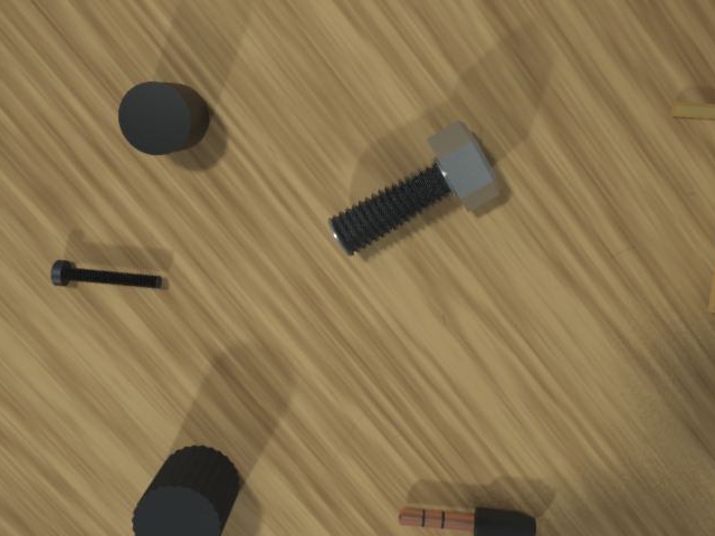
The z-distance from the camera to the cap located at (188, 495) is 262 millimetres.
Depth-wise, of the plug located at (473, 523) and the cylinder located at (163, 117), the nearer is the cylinder.
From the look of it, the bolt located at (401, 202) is 248 millimetres from the camera.
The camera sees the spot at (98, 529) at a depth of 303 millimetres.
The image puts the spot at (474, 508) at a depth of 291 millimetres.
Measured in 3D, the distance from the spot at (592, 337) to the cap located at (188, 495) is 156 millimetres.
